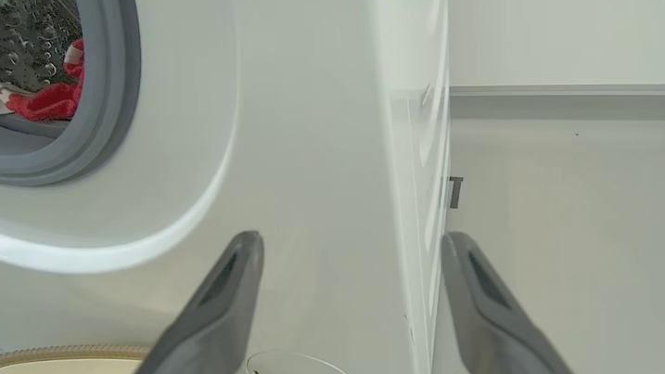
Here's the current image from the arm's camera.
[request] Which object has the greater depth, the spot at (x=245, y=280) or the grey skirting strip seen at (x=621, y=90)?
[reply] The grey skirting strip seen at (x=621, y=90).
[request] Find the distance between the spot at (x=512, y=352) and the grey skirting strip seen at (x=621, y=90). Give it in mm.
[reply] Approximately 825 mm.
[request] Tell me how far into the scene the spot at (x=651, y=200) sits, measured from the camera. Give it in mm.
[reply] Approximately 645 mm.
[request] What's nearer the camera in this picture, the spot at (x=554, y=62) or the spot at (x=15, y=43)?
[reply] The spot at (x=15, y=43).
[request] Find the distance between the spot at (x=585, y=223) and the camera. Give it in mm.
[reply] Approximately 629 mm.
